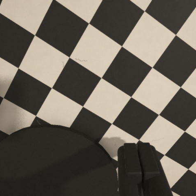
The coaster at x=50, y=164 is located 0.058m from the end effector's fingertips.
